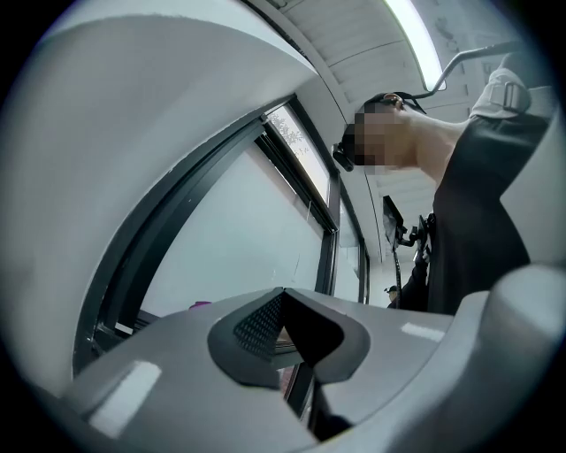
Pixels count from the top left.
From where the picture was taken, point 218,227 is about 39.4 centimeters away.
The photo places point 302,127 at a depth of 119.3 centimeters.
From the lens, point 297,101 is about 101.7 centimeters away.
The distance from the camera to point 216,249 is 37.6 centimeters.
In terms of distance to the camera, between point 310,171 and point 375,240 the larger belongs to point 375,240.
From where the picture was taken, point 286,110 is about 102.0 centimeters away.
